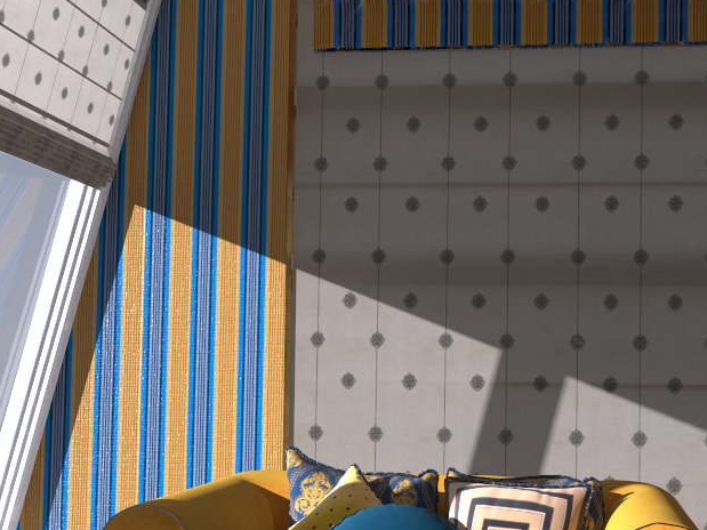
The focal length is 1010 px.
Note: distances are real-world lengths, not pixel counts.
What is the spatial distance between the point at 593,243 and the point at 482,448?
1163 mm

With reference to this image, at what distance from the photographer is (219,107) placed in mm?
5409

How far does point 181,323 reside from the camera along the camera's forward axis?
533 centimetres

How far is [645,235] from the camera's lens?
195 inches

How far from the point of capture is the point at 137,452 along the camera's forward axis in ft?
17.4

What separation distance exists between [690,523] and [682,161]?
252cm

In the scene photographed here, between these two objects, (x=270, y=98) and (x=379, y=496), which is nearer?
(x=379, y=496)

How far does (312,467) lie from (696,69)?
2861mm

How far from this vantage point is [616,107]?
5038 mm

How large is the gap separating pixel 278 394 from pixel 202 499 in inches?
72.9

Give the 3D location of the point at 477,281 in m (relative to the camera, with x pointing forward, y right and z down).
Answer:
(5.08, 0.63, 0.08)

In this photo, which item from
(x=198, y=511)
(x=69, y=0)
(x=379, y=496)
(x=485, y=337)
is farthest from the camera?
(x=485, y=337)

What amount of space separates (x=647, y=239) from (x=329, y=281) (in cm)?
162

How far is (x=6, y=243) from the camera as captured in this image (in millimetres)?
29068

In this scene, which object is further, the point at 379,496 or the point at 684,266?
the point at 684,266

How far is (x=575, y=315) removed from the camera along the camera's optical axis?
4971 millimetres

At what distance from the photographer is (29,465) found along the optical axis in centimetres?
534

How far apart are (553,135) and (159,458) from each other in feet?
8.54

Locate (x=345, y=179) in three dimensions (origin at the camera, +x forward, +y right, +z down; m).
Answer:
(5.27, -0.04, -0.44)

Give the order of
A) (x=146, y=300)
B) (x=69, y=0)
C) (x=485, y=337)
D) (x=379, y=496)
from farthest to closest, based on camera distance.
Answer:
(x=146, y=300), (x=485, y=337), (x=69, y=0), (x=379, y=496)

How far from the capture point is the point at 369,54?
5.32m

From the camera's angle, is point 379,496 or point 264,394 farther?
point 264,394

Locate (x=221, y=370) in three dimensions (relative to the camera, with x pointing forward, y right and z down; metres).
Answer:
(5.26, -0.68, 0.54)
